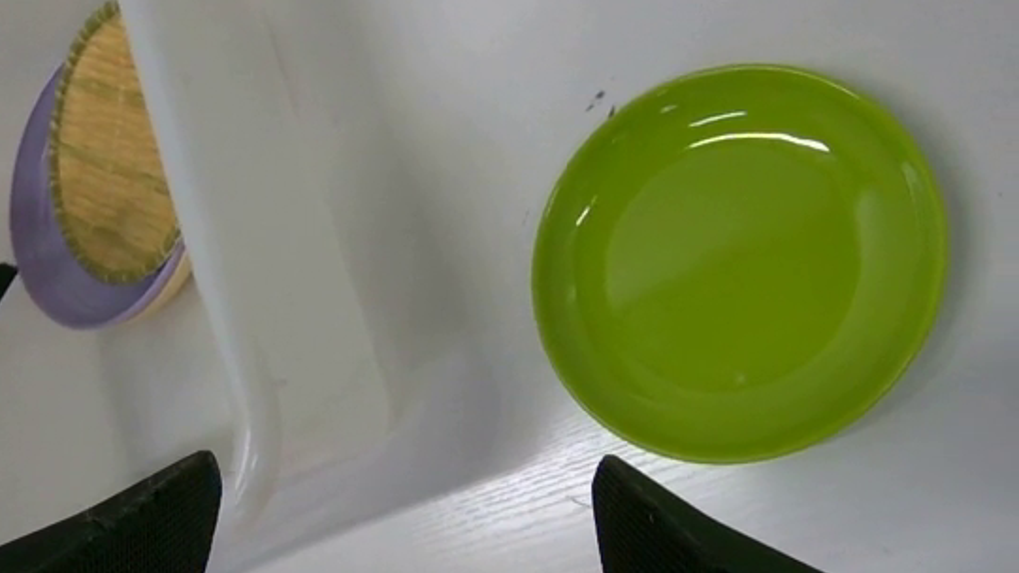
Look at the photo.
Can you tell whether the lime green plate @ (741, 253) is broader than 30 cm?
No.
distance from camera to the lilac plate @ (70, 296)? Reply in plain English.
I'd say 51.1 cm.
